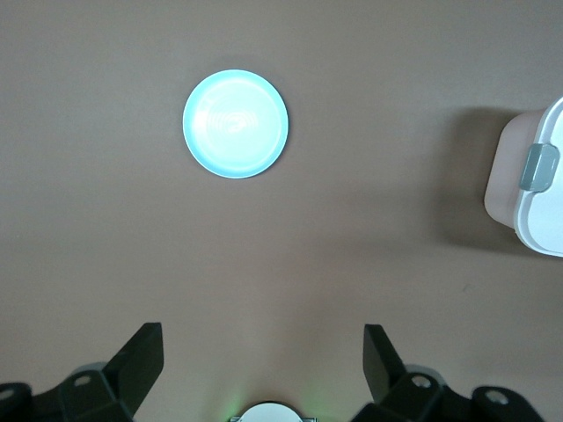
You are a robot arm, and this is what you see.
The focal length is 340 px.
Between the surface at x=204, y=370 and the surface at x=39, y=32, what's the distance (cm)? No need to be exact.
70 centimetres

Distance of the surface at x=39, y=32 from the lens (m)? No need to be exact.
Around 0.59 metres.

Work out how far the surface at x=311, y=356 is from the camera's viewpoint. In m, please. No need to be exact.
0.70 metres.

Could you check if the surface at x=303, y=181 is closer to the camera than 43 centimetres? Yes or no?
no

